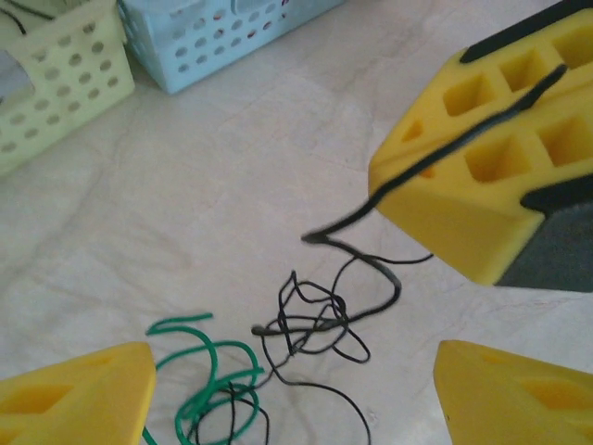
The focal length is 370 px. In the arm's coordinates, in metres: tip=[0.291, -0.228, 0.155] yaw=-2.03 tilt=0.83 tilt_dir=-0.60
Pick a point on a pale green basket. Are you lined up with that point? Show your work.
Pale green basket: at (70, 56)
Spot straight below the gripper: (257, 362)
Gap right in the picture ~ -0.110 m
Gap up in the picture ~ 0.155 m
Picture right, in the arm's axes = (cos(yaw), sin(yaw)) = (cos(-2.03), sin(-2.03)) = (-0.443, -0.896)
Picture up, in the arm's axes = (-sin(yaw), cos(yaw)) = (0.896, -0.443)
Move = gap right * picture right + gap up * picture up = -0.110 * (-0.443, -0.896) + 0.155 * (0.896, -0.443) = (0.188, 0.030) m
Target = tip + move = (0.291, -0.228) + (0.188, 0.030) = (0.479, -0.198) m
Distance to move = sqrt(0.188**2 + 0.030**2) = 0.190 m
Lined up (within 0.02 m)? 0.190 >= 0.02, so no
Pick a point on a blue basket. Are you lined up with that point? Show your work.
Blue basket: at (182, 39)
Spot straight below the gripper: (257, 362)
Gap right in the picture ~ -0.055 m
Gap up in the picture ~ 0.184 m
Picture right, in the arm's axes = (cos(yaw), sin(yaw)) = (cos(-2.03), sin(-2.03)) = (-0.443, -0.896)
Picture up, in the arm's axes = (-sin(yaw), cos(yaw)) = (0.896, -0.443)
Move = gap right * picture right + gap up * picture up = -0.055 * (-0.443, -0.896) + 0.184 * (0.896, -0.443) = (0.189, -0.032) m
Target = tip + move = (0.291, -0.228) + (0.189, -0.032) = (0.480, -0.260) m
Distance to move = sqrt(0.189**2 + (-0.032)**2) = 0.192 m
Lined up (within 0.02 m)? 0.192 >= 0.02, so no
